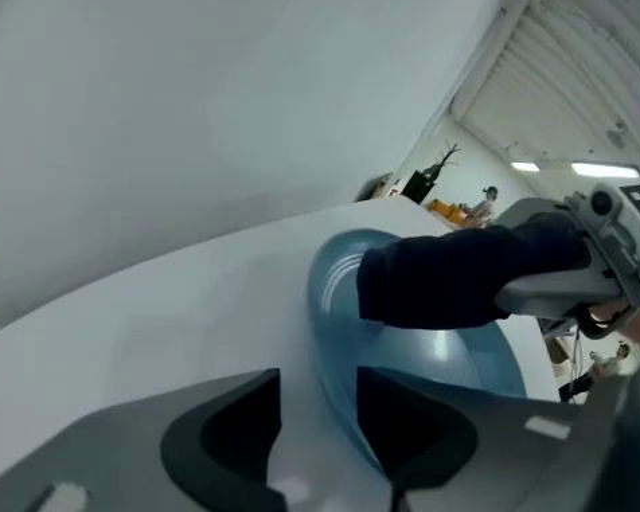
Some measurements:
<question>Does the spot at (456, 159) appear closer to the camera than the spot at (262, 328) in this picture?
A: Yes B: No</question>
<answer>B</answer>
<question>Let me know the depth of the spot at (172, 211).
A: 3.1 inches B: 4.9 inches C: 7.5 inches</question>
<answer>C</answer>
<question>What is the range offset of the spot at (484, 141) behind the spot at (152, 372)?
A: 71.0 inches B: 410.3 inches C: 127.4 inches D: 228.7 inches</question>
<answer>C</answer>
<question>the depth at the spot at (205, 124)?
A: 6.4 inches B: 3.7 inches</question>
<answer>A</answer>
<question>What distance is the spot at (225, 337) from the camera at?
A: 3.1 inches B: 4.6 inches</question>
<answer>B</answer>
